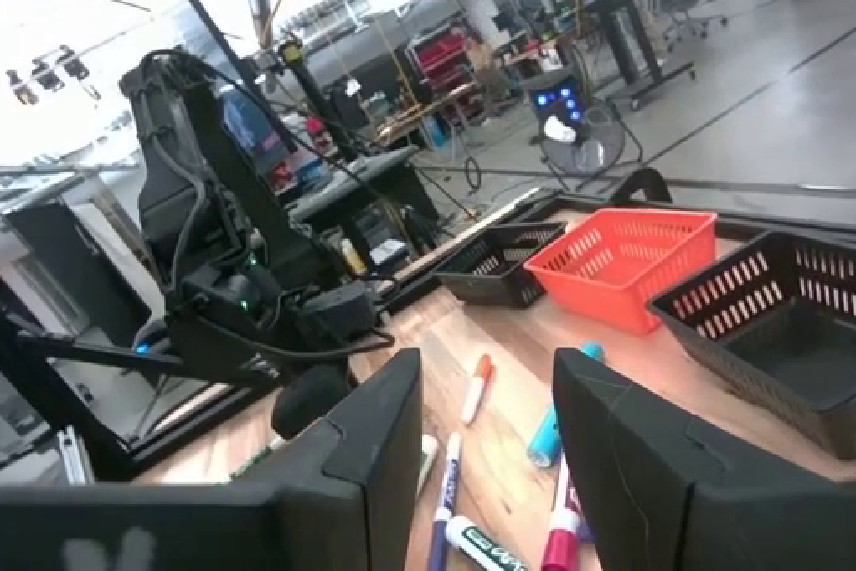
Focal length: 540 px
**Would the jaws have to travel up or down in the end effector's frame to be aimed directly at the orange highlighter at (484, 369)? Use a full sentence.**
For pointing at the orange highlighter at (484, 369), the required vertical shift in gripper coordinates is down.

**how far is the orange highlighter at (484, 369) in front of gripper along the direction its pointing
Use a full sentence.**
Along the gripper's pointing direction, the orange highlighter at (484, 369) lies ahead of the fingertips by 347 mm.

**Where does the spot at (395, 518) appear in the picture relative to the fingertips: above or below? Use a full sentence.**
In the picture, the spot at (395, 518) is below the fingertips.

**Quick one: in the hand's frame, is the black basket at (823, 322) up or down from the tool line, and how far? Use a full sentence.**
The TCP, moving up or down in gripper coordinates to center on the black basket at (823, 322), needs to go 101 mm down.

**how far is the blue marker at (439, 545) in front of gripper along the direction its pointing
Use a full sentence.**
Along the gripper's pointing direction, the blue marker at (439, 545) lies ahead of the fingertips by 163 mm.

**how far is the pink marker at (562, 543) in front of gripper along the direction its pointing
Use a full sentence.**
Along the gripper's pointing direction, the pink marker at (562, 543) lies ahead of the fingertips by 127 mm.

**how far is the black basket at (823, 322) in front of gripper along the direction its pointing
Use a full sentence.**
Along the gripper's pointing direction, the black basket at (823, 322) lies ahead of the fingertips by 225 mm.

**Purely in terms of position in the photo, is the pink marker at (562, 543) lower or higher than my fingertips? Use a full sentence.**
In the photo, the pink marker at (562, 543) appears lower than the fingertips.

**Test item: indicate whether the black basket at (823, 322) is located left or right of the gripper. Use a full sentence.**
Compared with the jaws, the black basket at (823, 322) is off to the right.

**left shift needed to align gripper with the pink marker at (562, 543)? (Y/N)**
N.

